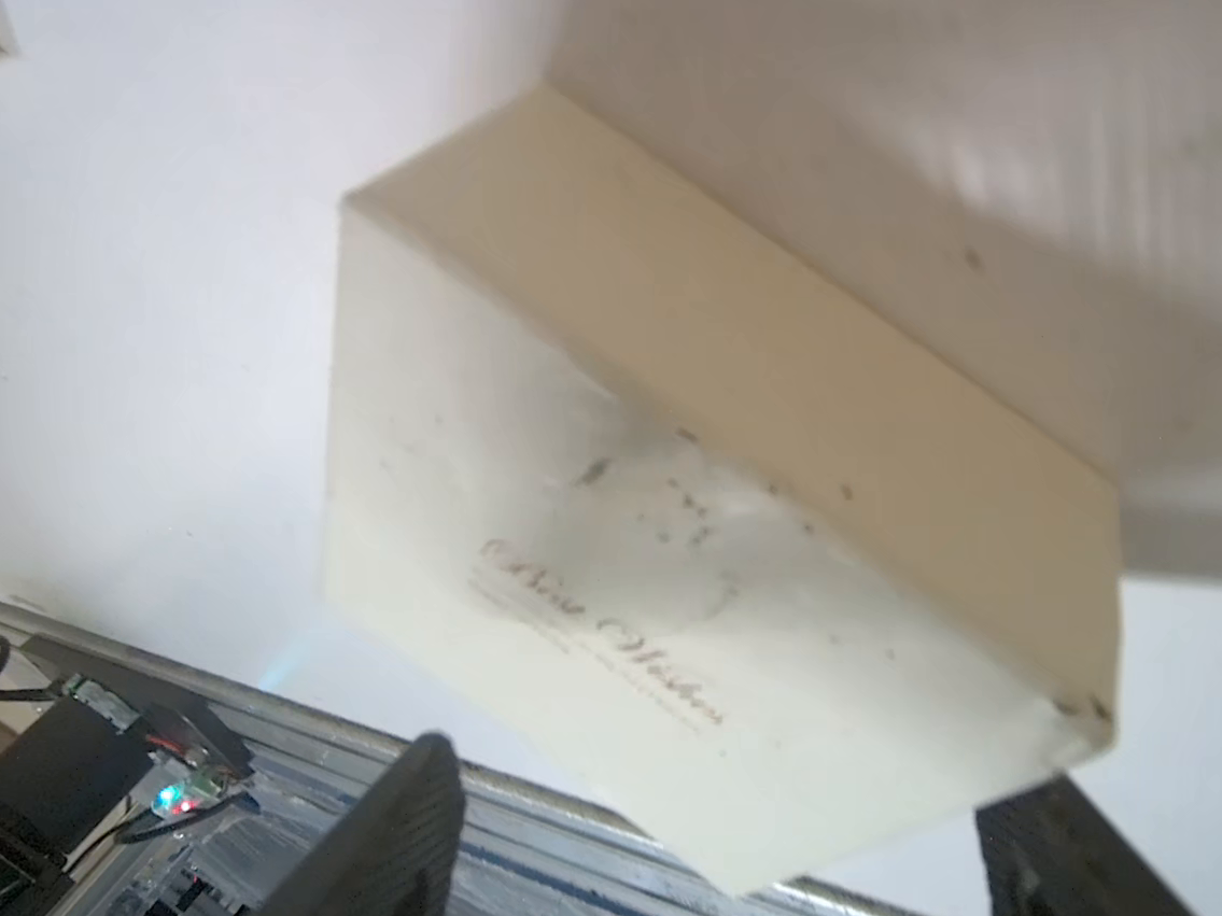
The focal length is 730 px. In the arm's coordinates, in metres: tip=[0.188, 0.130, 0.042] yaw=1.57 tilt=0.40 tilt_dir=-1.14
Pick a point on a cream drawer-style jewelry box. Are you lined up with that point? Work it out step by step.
Cream drawer-style jewelry box: at (661, 515)
Spot straight below the gripper: (712, 742)
Offset right in the image ≈ -0.006 m
Offset up in the image ≈ 0.039 m
Image right, in the arm's axes = (cos(yaw), sin(yaw)) = (cos(1.57), sin(1.57)) = (0.001, 1.000)
Image up, in the arm's axes = (-sin(yaw), cos(yaw)) = (-1.000, 0.001)
Move = offset right × image right + offset up × image up = -0.006 × (0.001, 1.000) + 0.039 × (-1.000, 0.001) = (-0.039, -0.006) m
Target = tip + move = (0.188, 0.130) + (-0.039, -0.006) = (0.149, 0.124) m
Distance to move = √((-0.039)² + (-0.006)²) = 0.039 m
Lined up (within 0.02 m)? 0.039 ≥ 0.02, so no
